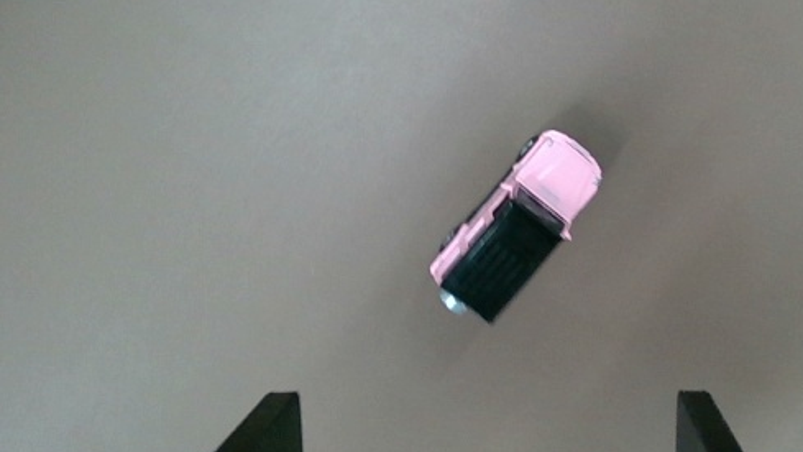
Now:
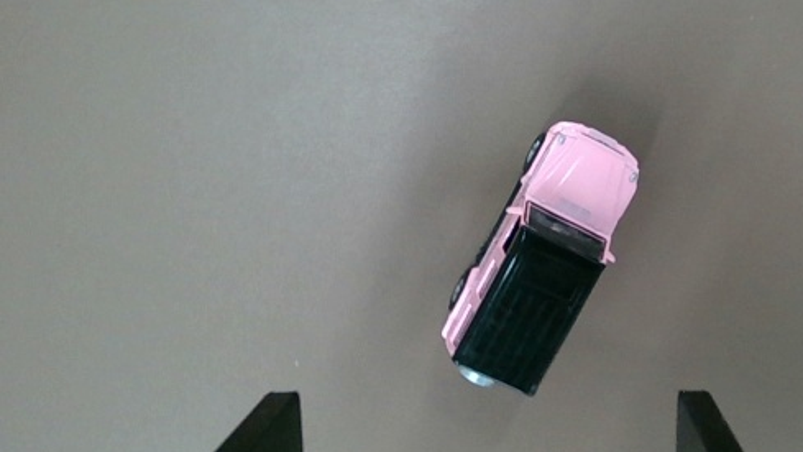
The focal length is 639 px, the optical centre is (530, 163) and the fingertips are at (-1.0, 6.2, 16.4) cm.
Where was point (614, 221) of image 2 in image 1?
[576, 210]
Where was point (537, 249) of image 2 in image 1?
[519, 217]
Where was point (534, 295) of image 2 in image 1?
[508, 250]
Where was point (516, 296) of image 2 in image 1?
[496, 248]
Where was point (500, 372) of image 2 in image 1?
[472, 301]
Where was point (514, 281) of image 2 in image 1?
[497, 237]
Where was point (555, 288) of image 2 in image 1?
[525, 248]
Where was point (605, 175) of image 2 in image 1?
[575, 175]
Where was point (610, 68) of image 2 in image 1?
[597, 96]
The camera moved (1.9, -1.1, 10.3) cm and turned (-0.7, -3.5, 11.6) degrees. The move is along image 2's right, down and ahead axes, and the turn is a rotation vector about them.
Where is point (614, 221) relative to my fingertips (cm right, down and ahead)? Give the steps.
Same point in image 1: (576, 210)
Lens distortion: small
Corrected for the turn = (576, 210) rotated by (0.7, 3.5, -11.6) degrees = (623, 188)
Parallax in y = 188 - 221 = -33 px
Pixels from centre = 188 - 163 = 25 px
Depth = (focal length × move down - pixels from centre × move ahead) / parallax = (639 × (-1.1) - 25 × 10.3) / (-33) = (-702.9 - 257.5) / (-33) = -960.4 / (-33) = 29.1 cm
Right of the camera = (x - centre x) × depth / focal length = (614 - 530) × 29.1 / 639 = 3.8 cm
Down from the camera = (y - centre y) × depth / focal length = (221 - 163) × 29.1 / 639 = 2.6 cm
Offset = (right, down, depth) - fingertips = (3.8, 2.6, 29.1) - (-1.0, 6.2, 16.4) = (4.8, -3.6, 12.7) cm
Would closing now pinch that exact spot? no
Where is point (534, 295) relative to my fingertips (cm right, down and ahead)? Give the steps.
Same point in image 1: (508, 250)
Lens distortion: small
Corrected for the turn = (508, 250) rotated by (0.7, 3.5, -11.6) degrees = (564, 241)
Parallax in y = 241 - 295 = -54 px
Pixels from centre = 241 - 163 = 78 px
Depth = (focal length × move down - pixels from centre × move ahead) / parallax = (639 × (-1.1) - 78 × 10.3) / (-54) = (-702.9 - 803.4) / (-54) = -1506.3 / (-54) = 27.9 cm
Right of the camera = (x - centre x) × depth / focal length = (534 - 530) × 27.9 / 639 = 0.2 cm
Down from the camera = (y - centre y) × depth / focal length = (295 - 163) × 27.9 / 639 = 5.8 cm
Offset = (right, down, depth) - fingertips = (0.2, 5.8, 27.9) - (-1.0, 6.2, 16.4) = (1.2, -0.4, 11.5) cm
Would closing now pinch that exact spot? no
